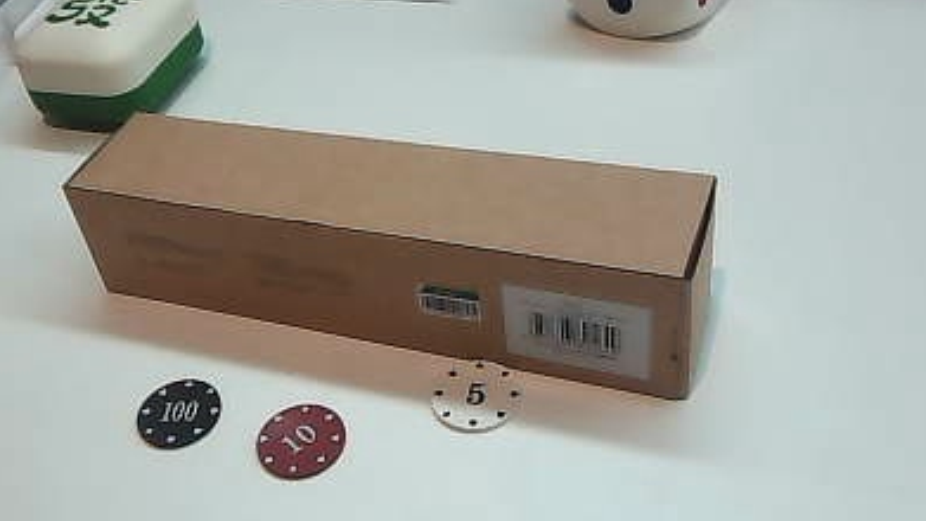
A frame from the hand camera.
Query: If this photo were rotated 90 degrees clockwise, would the dark red chip at pixel (301, 439) end up nearer the bottom or top?
Result: Top.
Query: Would a gripper entering from the left border of the photo reach the dark red chip at pixel (301, 439) sooner than one entering from the right border?
Result: Yes.
Query: If I pad the canvas so the black chip at pixel (176, 415) ends up centred, which side needs no padding, right or left?
Result: Right.
